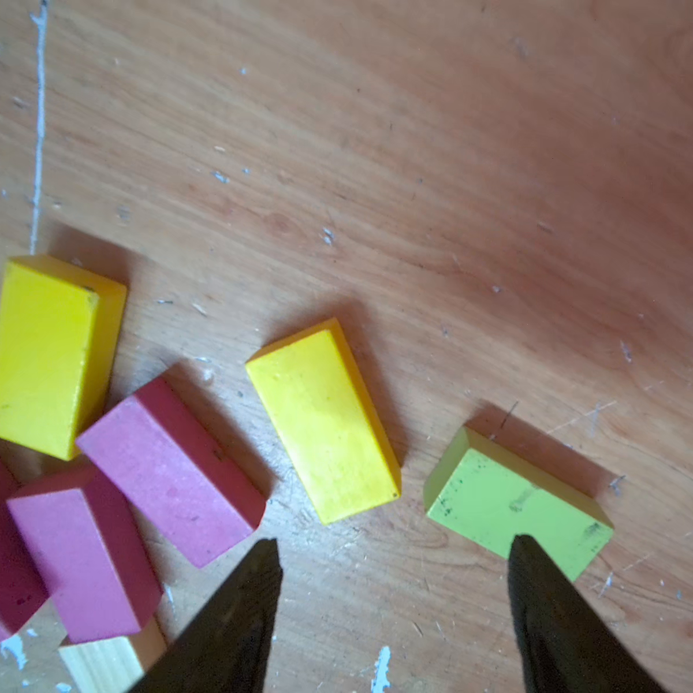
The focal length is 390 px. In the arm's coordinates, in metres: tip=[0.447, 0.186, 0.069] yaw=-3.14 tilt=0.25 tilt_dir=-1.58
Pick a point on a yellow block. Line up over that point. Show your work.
Yellow block: at (327, 420)
Spot straight below the gripper: (399, 470)
Error right in the image ≈ -0.024 m
Error up in the image ≈ 0.018 m
Image right, in the arm's axes = (cos(yaw), sin(yaw)) = (cos(-3.14), sin(-3.14)) = (-1.000, -0.002)
Image up, in the arm's axes = (-sin(yaw), cos(yaw)) = (0.002, -1.000)
Move = error right × image right + error up × image up = -0.024 × (-1.000, -0.002) + 0.018 × (0.002, -1.000) = (0.024, -0.018) m
Goal = tip + move = (0.447, 0.186) + (0.024, -0.018) = (0.471, 0.168) m
Length of the move = √(0.024² + (-0.018)²) = 0.030 m
Lined up to begin with (within 0.02 m)? 0.030 ≥ 0.02, so no
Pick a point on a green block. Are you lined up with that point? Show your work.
Green block: at (513, 505)
Spot straight below the gripper: (399, 470)
Error right in the image ≈ 0.039 m
Error up in the image ≈ -0.010 m
Image right, in the arm's axes = (cos(yaw), sin(yaw)) = (cos(-3.14), sin(-3.14)) = (-1.000, -0.002)
Image up, in the arm's axes = (-sin(yaw), cos(yaw)) = (0.002, -1.000)
Move = error right × image right + error up × image up = 0.039 × (-1.000, -0.002) + (-0.010) × (0.002, -1.000) = (-0.039, 0.010) m
Goal = tip + move = (0.447, 0.186) + (-0.039, 0.010) = (0.408, 0.196) m
Length of the move = √((-0.039)² + 0.010²) = 0.040 m
Lined up (within 0.02 m)? 0.040 ≥ 0.02, so no
